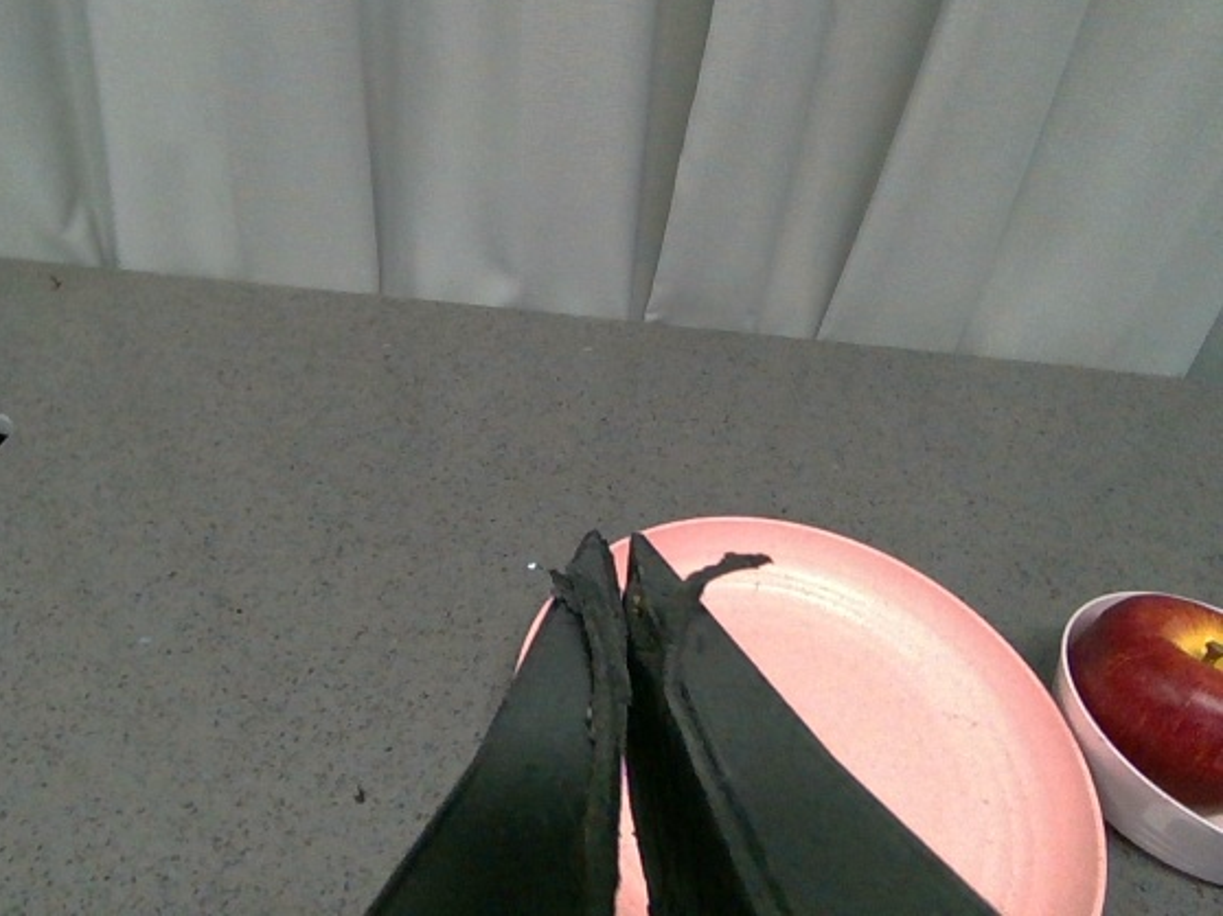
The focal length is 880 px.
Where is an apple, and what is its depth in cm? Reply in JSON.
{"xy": [1147, 662], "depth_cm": 33.9}
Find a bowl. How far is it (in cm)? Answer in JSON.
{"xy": [1158, 822], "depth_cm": 32.8}
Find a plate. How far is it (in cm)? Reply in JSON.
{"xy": [908, 687], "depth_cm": 39.0}
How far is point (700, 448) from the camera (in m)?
0.536
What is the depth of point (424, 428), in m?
0.541
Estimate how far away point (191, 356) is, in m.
0.595
